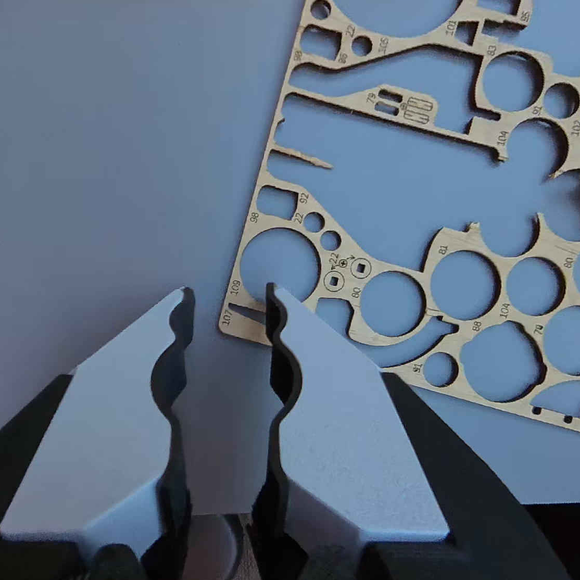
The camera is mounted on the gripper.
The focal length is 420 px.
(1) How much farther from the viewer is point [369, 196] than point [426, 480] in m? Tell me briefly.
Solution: The gap is 0.099 m.
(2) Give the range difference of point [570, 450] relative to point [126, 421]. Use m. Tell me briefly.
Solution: It's 0.095 m deeper.
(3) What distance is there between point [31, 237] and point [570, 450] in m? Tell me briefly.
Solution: ~0.223 m
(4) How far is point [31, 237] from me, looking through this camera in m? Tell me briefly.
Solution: 0.152 m from the camera.
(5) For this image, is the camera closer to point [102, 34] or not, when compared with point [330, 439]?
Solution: Nope
